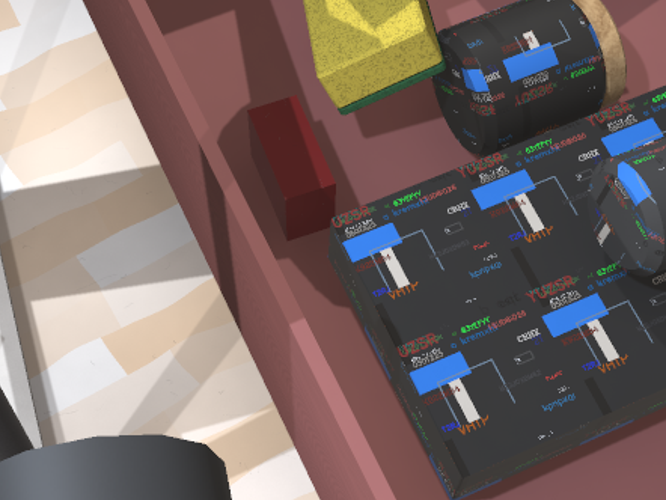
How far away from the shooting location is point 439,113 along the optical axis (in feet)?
2.950

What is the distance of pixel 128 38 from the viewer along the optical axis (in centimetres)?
79.0

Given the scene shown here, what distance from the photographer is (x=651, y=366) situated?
74.8 cm

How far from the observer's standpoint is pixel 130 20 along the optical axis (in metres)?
0.755

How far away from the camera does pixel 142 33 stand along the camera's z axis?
0.730 metres

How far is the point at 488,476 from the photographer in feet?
2.441

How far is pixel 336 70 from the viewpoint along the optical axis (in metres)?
0.813

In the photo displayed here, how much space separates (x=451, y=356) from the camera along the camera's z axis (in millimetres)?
747
